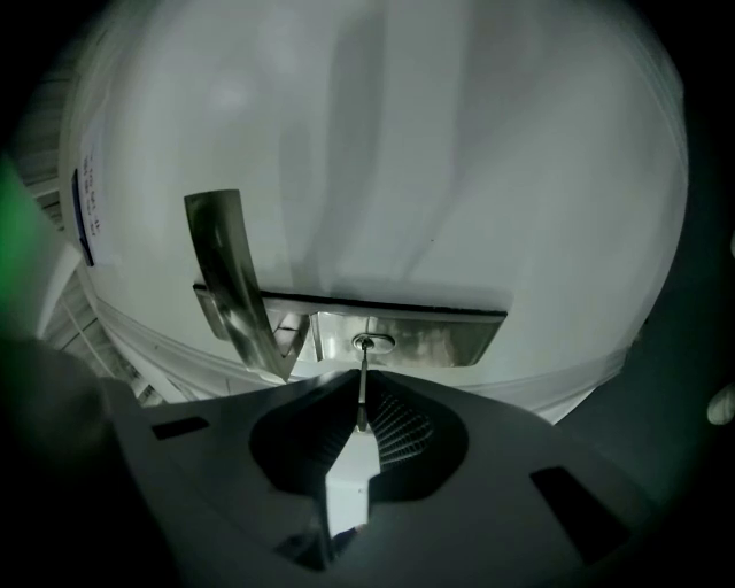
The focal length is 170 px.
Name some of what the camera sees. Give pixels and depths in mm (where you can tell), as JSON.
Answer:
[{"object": "keyhole", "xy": [370, 341], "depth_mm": 150}, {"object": "key", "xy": [362, 378]}]

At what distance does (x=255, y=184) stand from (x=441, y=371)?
258 millimetres

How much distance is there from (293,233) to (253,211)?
38mm

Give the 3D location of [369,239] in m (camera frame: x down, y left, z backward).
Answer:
(-0.036, 0.000, -0.119)

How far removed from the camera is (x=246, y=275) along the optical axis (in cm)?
7.5

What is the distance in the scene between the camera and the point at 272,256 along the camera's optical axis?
0.13 meters

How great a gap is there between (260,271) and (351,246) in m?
0.09

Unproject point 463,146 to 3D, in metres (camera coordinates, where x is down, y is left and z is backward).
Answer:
(-0.092, -0.060, -0.083)

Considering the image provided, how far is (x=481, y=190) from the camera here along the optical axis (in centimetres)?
9.5

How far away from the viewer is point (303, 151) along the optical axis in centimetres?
9.1

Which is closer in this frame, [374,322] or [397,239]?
[397,239]

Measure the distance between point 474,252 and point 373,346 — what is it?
115 millimetres

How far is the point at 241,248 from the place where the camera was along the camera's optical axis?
0.07 metres

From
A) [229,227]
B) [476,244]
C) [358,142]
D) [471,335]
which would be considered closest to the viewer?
[229,227]

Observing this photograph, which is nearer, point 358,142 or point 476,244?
point 358,142

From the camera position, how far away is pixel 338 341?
0.499 feet

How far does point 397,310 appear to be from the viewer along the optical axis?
142 millimetres

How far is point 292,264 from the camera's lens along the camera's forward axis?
13.2 cm
